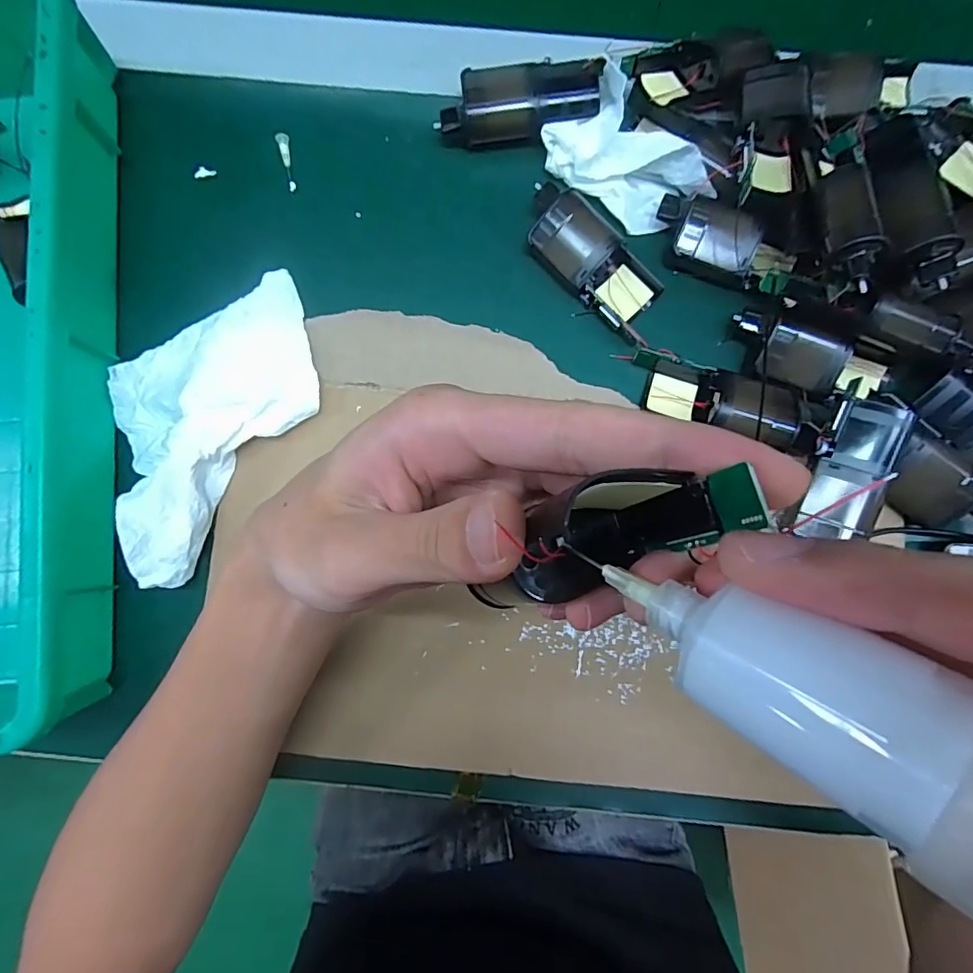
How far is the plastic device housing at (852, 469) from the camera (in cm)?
25.6
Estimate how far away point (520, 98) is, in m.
0.277
